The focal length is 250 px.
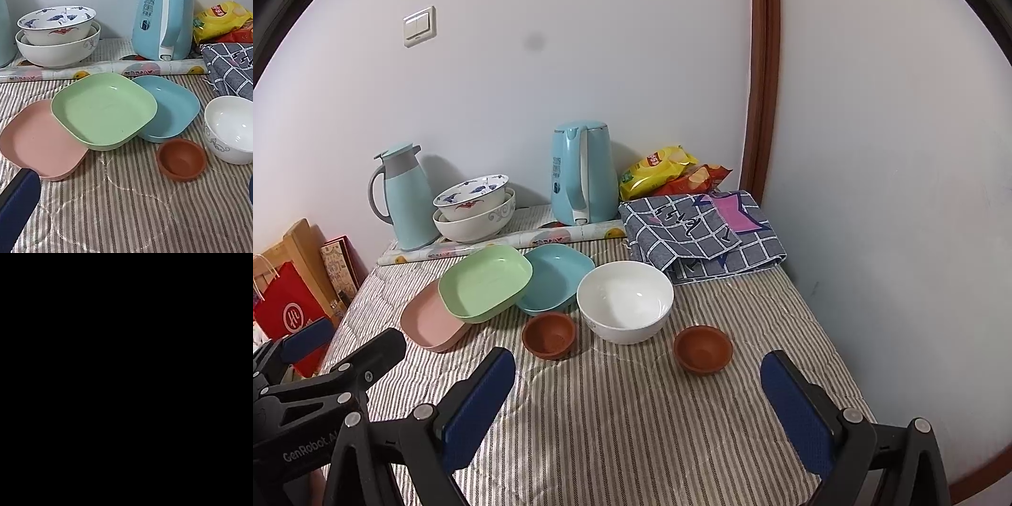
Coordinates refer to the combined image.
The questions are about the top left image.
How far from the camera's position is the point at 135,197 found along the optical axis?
333 mm

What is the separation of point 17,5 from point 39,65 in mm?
220

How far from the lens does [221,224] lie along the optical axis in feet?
0.989

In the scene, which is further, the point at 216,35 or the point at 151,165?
the point at 216,35

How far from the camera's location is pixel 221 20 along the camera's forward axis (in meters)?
0.561

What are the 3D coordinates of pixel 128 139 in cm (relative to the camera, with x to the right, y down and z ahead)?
(0.2, 1.7, 33.6)

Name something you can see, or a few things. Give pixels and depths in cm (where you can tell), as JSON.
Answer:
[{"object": "blue plate", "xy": [170, 108], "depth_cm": 45.2}, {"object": "white bowl", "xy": [239, 129], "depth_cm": 39.7}, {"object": "green plate", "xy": [105, 112], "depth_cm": 40.0}, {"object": "blue kettle", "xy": [164, 16], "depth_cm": 47.8}, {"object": "pink plate", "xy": [40, 142], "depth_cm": 39.1}, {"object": "rolled sheet", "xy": [77, 73]}]

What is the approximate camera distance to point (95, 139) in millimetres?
360

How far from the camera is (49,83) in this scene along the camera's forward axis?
50.0 centimetres

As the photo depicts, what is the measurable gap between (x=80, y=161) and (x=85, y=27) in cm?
29.0

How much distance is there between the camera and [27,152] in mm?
376

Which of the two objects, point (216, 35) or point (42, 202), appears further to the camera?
point (216, 35)

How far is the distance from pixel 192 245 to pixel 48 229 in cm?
18.1

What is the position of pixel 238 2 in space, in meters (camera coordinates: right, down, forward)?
(0.334, -0.367, 0.627)

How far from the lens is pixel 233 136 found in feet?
1.299

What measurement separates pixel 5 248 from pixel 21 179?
0.031 metres

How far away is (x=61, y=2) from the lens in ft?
1.888
